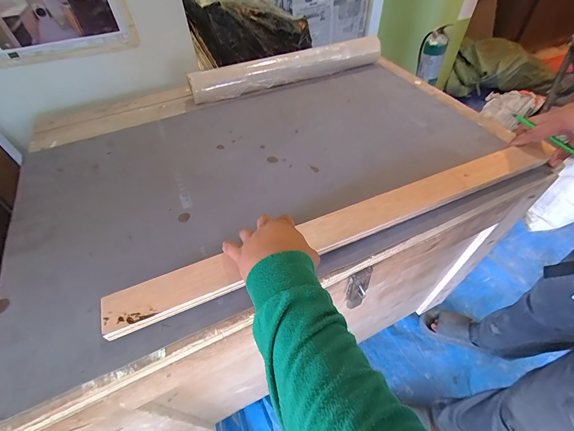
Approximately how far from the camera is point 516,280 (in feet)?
3.982

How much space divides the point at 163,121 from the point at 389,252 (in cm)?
56.9

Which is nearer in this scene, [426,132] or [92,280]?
[92,280]

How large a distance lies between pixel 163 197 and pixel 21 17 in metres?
0.528

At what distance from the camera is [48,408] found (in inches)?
12.28

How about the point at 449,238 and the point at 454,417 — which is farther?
the point at 454,417

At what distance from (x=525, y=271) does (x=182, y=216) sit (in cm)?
145.9

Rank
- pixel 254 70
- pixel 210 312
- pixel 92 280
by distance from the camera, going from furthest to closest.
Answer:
1. pixel 254 70
2. pixel 92 280
3. pixel 210 312

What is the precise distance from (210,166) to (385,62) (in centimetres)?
61.2

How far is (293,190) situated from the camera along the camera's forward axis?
50.7 centimetres

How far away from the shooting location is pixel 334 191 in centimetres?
48.5

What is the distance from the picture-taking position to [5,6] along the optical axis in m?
0.598

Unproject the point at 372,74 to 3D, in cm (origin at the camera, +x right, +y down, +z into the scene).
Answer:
(23.5, -38.6, 78.7)

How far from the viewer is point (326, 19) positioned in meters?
2.296

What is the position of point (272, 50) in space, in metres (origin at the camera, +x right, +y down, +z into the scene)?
(-0.045, -0.519, 0.900)

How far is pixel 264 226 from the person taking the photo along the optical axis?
1.140ft

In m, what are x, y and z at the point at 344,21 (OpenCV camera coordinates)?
(0.472, -1.606, 2.377)

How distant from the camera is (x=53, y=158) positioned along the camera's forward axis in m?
0.591

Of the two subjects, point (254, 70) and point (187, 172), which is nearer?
point (187, 172)

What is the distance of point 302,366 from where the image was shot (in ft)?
0.642

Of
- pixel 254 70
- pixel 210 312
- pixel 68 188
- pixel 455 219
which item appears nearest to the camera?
pixel 210 312

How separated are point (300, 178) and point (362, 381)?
15.34 inches

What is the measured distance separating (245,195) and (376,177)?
0.228 meters
